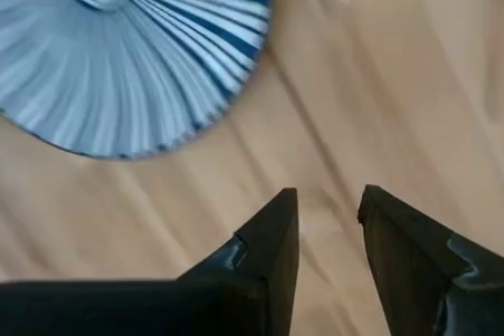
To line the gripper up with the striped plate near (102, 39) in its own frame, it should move 13 cm left and 4 cm up.
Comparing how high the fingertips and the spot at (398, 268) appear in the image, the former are higher.
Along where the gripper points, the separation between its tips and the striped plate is 13 cm.
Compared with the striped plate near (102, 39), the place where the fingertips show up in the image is lower.
